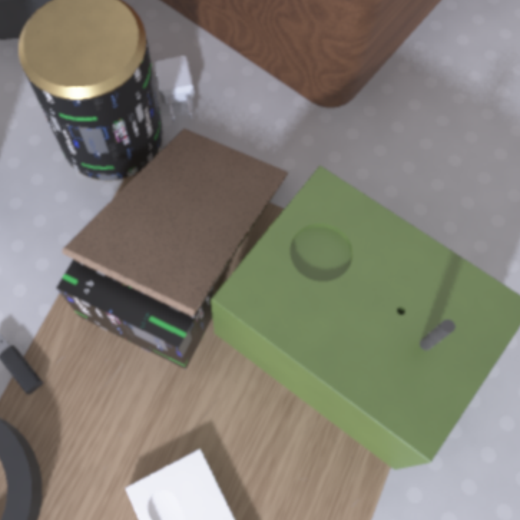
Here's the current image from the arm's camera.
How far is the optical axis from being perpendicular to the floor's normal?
70°.
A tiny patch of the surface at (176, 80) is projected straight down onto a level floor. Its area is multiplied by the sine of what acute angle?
88°.
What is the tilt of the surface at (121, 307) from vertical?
90°.
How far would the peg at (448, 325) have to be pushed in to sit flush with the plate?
38 millimetres.
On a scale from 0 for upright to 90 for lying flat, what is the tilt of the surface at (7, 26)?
0°.
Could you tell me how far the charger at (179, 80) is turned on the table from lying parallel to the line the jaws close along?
80°.
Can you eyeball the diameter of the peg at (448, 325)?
6 millimetres.
